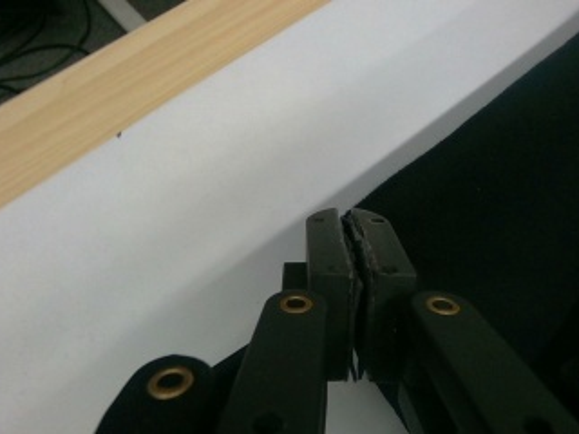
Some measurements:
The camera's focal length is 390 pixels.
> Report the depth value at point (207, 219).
20.0 centimetres.
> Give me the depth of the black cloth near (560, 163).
The depth is 18.3 centimetres.
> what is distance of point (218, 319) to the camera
Somewhere near 17.9 centimetres.
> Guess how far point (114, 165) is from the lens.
Maybe 21.8 centimetres.
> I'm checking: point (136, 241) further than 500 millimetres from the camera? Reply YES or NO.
NO.
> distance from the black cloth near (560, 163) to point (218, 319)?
They're about 17.9 centimetres apart.
